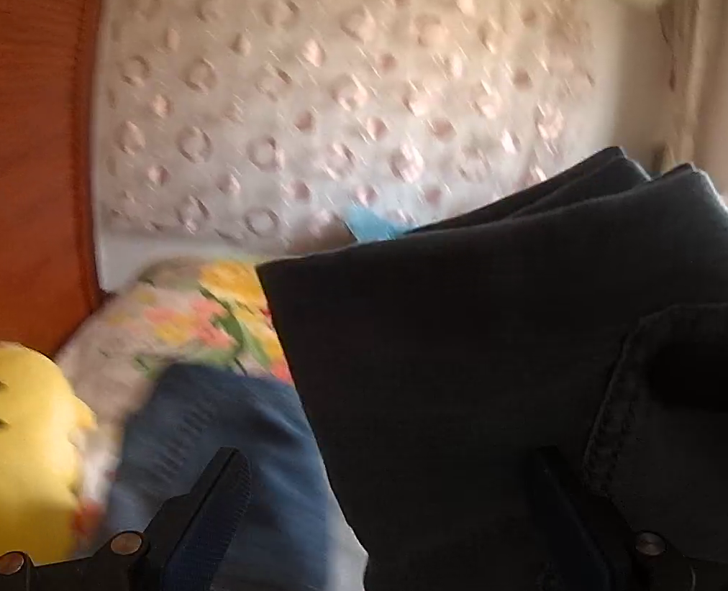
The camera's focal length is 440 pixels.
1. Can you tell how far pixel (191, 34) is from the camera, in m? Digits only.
1.52
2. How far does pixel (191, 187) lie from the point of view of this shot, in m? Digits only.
1.80
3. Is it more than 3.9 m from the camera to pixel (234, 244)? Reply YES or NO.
NO.
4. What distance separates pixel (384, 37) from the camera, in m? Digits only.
1.64
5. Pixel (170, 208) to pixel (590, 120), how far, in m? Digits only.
1.99
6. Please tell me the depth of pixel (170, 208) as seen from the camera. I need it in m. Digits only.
1.83
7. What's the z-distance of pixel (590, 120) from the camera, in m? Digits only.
1.84
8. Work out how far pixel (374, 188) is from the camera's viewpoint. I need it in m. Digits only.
1.93
